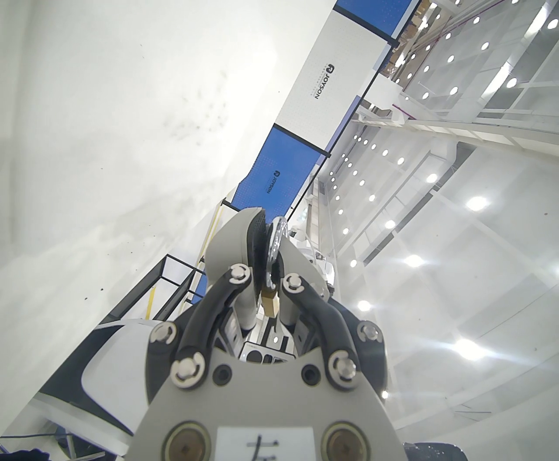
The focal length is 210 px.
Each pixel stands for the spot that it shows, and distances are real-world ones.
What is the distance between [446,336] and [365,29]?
218.96 inches

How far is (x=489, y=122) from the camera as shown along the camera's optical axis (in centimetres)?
441.2

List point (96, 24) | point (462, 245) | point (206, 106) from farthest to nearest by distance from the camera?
point (462, 245) → point (206, 106) → point (96, 24)

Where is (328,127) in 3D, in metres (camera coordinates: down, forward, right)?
(-1.310, 2.642, 0.713)

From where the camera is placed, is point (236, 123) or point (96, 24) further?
point (236, 123)

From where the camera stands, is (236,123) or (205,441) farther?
(236,123)

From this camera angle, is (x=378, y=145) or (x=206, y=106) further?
(x=378, y=145)

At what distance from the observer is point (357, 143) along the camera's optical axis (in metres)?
8.418

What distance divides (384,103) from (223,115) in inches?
307.46

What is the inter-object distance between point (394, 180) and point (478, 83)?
3.177 meters

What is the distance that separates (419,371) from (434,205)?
4.065m

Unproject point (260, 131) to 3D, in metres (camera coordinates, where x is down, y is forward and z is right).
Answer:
(-0.242, 0.508, -0.028)

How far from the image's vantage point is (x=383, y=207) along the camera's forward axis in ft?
22.383

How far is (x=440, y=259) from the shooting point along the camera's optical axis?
482.2 centimetres

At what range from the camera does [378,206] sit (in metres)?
6.893

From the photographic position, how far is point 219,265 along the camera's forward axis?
11.0cm

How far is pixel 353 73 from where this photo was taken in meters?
2.342

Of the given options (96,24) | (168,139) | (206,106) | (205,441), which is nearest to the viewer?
(205,441)

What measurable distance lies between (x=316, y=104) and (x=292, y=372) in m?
2.992

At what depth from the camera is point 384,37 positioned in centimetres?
212.6

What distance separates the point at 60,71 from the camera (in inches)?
2.80

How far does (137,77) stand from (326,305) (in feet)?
0.486

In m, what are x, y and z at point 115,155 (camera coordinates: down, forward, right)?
(-0.046, 0.124, -0.096)
